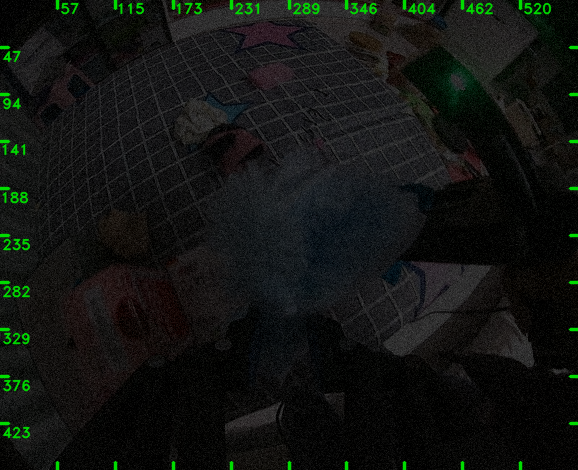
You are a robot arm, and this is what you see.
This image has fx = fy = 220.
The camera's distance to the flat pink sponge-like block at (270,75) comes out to 333 millimetres.
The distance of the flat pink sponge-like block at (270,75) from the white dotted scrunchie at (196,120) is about 188 millimetres.
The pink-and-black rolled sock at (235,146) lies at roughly 276 millimetres from the camera.
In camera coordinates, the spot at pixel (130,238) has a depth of 247 millimetres.
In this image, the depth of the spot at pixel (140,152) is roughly 307 millimetres.
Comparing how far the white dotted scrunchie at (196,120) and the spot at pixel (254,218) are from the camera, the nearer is the spot at pixel (254,218).
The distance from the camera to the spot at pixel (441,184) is 367 millimetres.
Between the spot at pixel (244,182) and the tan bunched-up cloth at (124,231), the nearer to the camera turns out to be the spot at pixel (244,182).
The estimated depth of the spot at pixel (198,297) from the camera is 244 millimetres.
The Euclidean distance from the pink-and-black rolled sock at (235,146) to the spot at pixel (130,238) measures 192 millimetres.
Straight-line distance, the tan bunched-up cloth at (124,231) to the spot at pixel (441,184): 574 millimetres.
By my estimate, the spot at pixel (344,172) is 97 millimetres from the camera.
